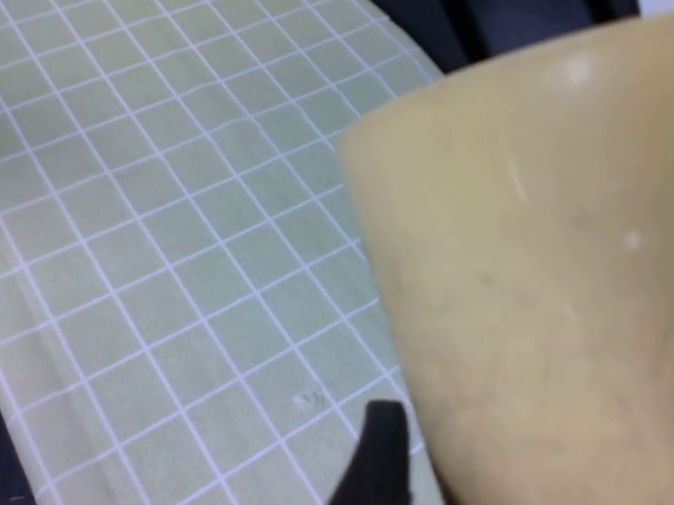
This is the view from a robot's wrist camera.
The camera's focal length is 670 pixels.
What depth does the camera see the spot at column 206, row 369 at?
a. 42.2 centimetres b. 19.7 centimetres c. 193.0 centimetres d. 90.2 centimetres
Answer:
a
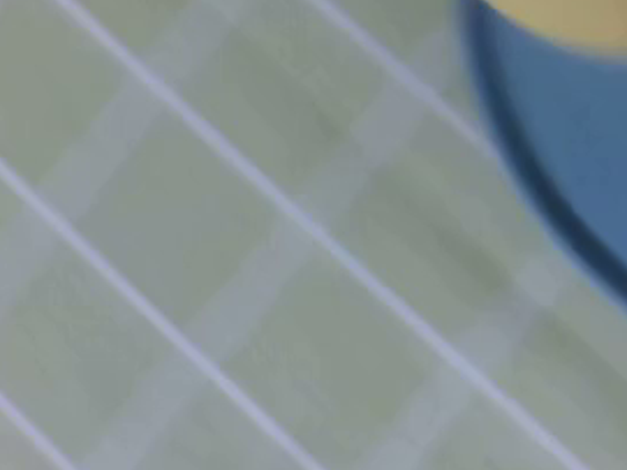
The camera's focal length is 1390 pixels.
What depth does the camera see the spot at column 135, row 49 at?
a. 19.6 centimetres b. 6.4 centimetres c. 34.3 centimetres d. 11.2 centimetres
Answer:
c
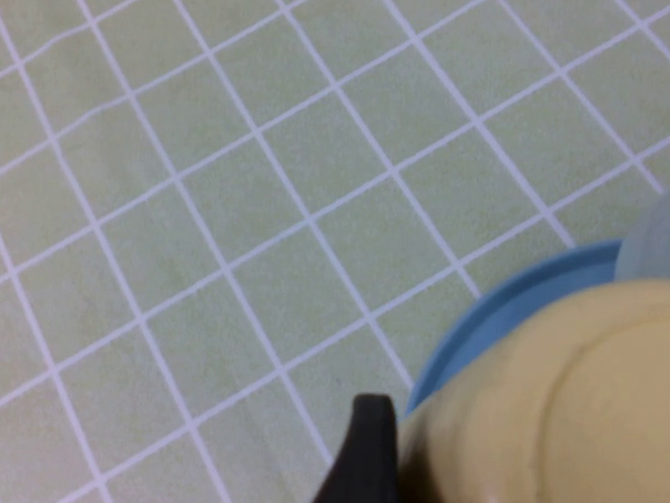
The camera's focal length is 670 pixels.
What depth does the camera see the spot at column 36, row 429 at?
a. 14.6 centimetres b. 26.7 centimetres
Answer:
b
